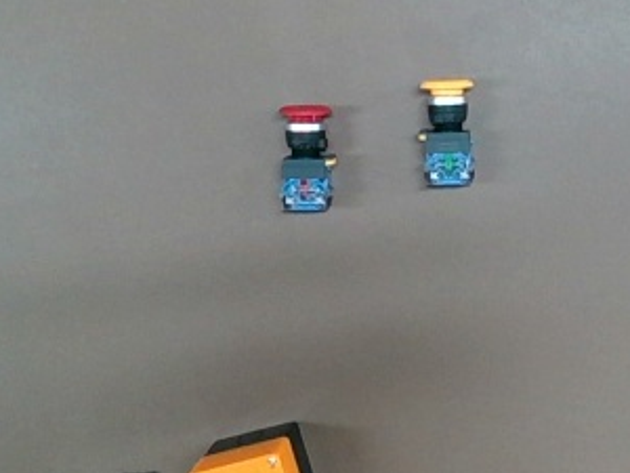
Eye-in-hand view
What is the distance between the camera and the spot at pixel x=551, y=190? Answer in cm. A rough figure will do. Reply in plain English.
Relative to the camera, the spot at pixel x=551, y=190 sits at a depth of 60 cm.
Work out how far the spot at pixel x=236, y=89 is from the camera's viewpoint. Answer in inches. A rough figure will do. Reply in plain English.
The depth of the spot at pixel x=236, y=89 is 25 in.
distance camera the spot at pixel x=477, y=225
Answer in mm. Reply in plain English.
The estimated depth of the spot at pixel x=477, y=225 from the camera is 611 mm.
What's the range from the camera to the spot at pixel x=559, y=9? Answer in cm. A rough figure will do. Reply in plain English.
The spot at pixel x=559, y=9 sits 57 cm from the camera.
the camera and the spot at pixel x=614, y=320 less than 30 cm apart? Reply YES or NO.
NO
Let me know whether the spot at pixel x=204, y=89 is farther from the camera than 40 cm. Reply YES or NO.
YES
